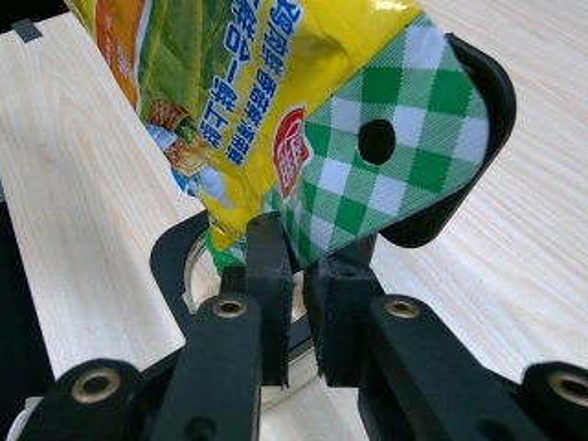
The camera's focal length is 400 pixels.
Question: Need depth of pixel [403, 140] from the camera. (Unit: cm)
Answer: Roughly 6.7 cm.

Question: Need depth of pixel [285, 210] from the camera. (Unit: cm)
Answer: Roughly 9.3 cm.

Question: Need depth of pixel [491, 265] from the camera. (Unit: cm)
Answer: Roughly 26.0 cm.

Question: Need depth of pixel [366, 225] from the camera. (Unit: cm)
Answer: Roughly 7.4 cm.

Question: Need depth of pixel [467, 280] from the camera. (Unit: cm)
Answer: Roughly 25.4 cm.

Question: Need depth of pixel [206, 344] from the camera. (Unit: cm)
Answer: Roughly 6.1 cm.

